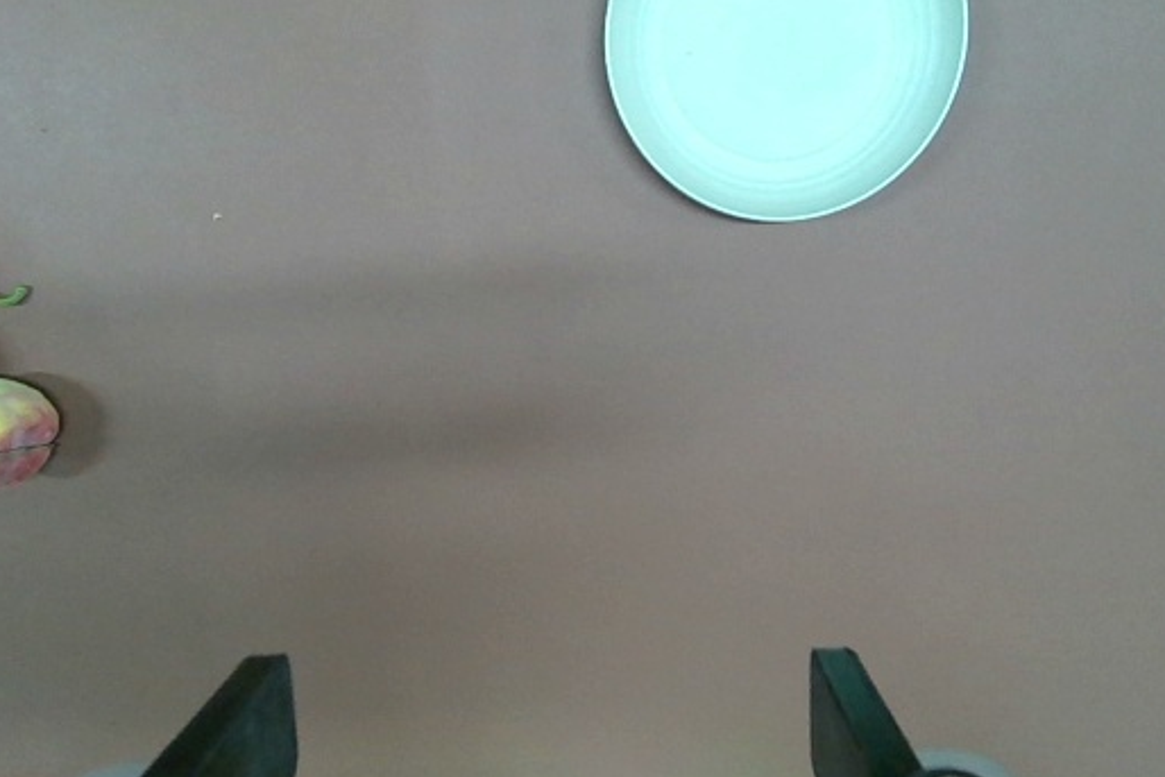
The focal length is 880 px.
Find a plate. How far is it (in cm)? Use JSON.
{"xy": [789, 5], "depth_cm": 55.6}
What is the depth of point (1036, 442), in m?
0.621
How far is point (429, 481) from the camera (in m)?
0.640
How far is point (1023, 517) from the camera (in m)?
0.634
